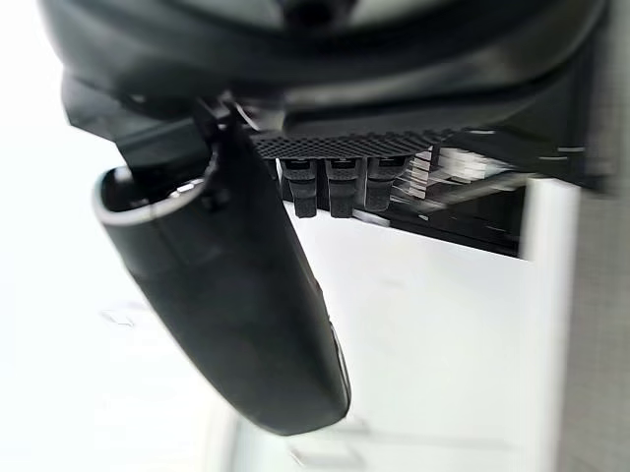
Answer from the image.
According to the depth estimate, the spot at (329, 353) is 3 inches from the camera.
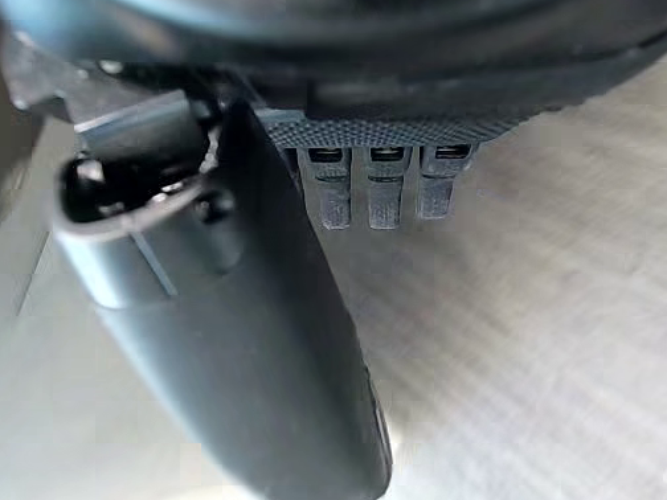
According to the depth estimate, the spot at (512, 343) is 24 inches from the camera.
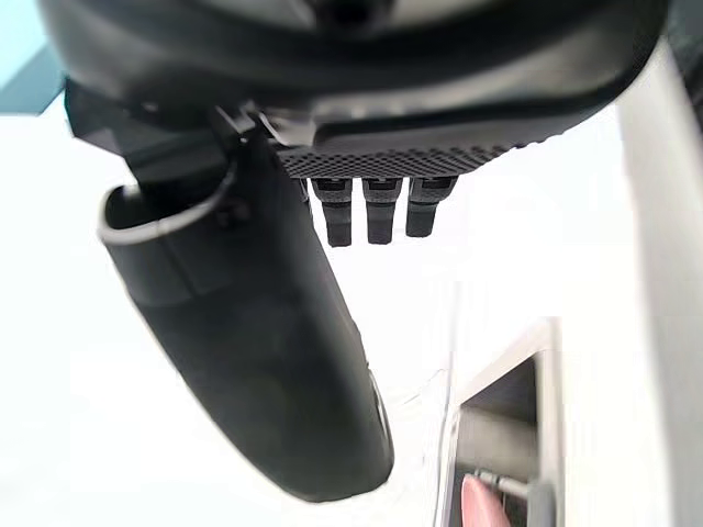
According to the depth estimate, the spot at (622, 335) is 6 inches from the camera.
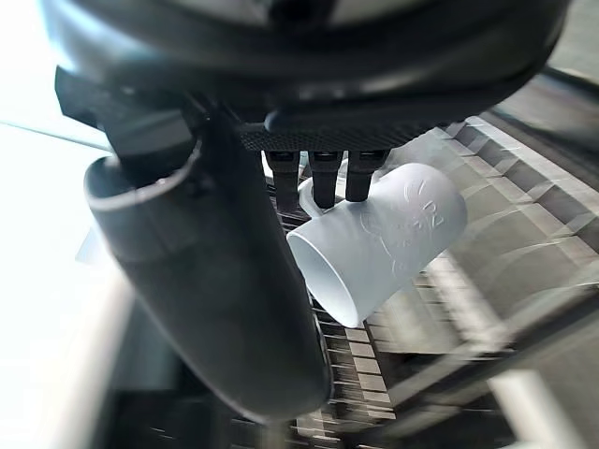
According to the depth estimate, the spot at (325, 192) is 6 inches from the camera.
